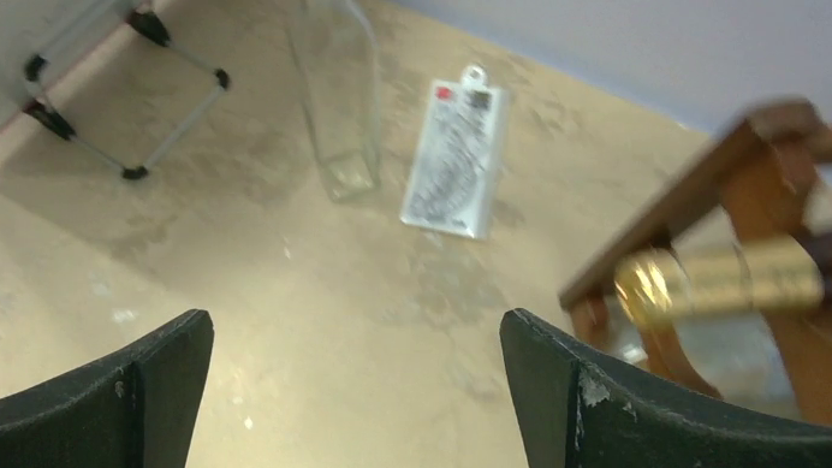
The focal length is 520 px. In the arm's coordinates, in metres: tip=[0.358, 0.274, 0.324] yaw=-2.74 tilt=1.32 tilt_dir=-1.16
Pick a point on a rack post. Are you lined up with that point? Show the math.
Rack post: pixel (683, 193)
Spot straight below the gripper: (378, 437)
Gap right in the picture ≈ 0.168 m
Gap up in the picture ≈ 0.099 m
Picture right, in the arm's axes = (cos(yaw), sin(yaw)) = (cos(-2.74), sin(-2.74)) = (-0.920, -0.391)
Picture up, in the arm's axes = (-sin(yaw), cos(yaw)) = (0.391, -0.920)
Move = gap right × picture right + gap up × picture up = 0.168 × (-0.920, -0.391) + 0.099 × (0.391, -0.920) = (-0.116, -0.157) m
Goal = tip + move = (0.358, 0.274) + (-0.116, -0.157) = (0.242, 0.117) m
Length of the move = √((-0.116)² + (-0.157)²) = 0.195 m
Lined up (within 0.02 m)? 0.195 ≥ 0.02, so no
